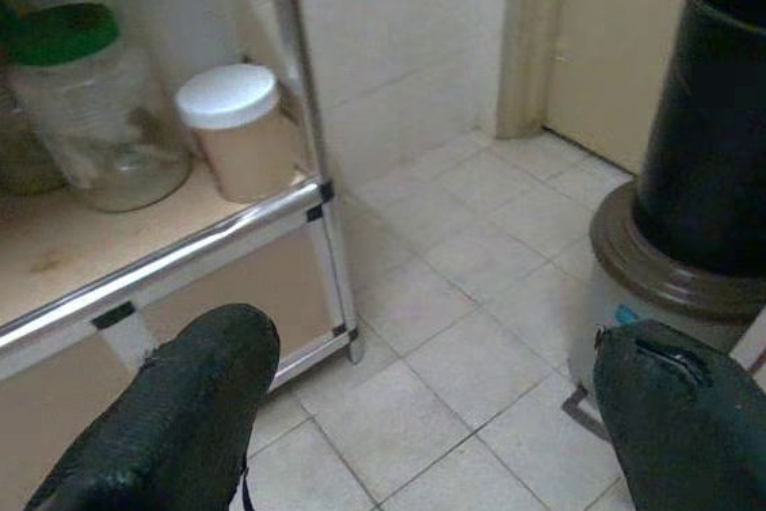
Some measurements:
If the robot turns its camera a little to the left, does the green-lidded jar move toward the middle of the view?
yes

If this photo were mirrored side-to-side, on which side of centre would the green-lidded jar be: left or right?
right

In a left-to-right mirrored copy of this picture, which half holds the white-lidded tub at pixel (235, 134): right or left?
right

